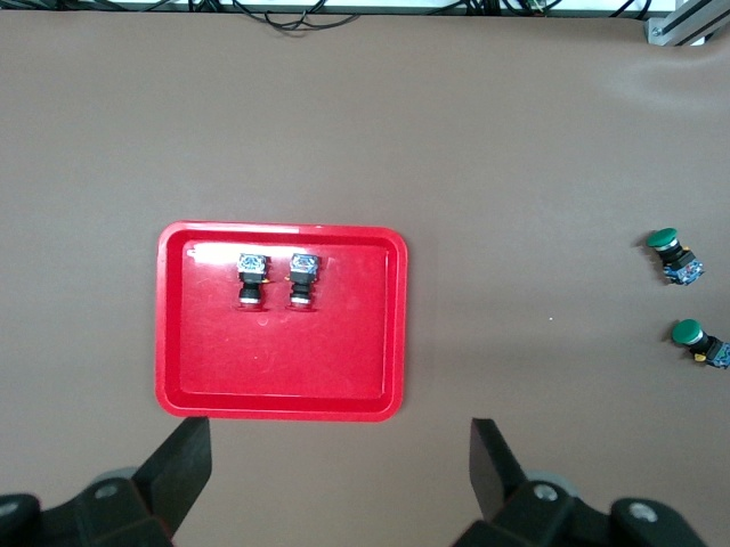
The camera depth at the red tray at pixel [342, 352] is 62.3 centimeters.
The z-distance from the camera to the surface at [707, 415] is 64.9 centimeters.
The depth of the surface at [698, 120] is 63.4 centimeters.
The Euclidean distance from the surface at [707, 415] to the red tray at pixel [342, 352] measures 54.8 centimeters.
The direct distance between the surface at [464, 278] and the surface at [698, 120] works out to 41.1 centimeters.
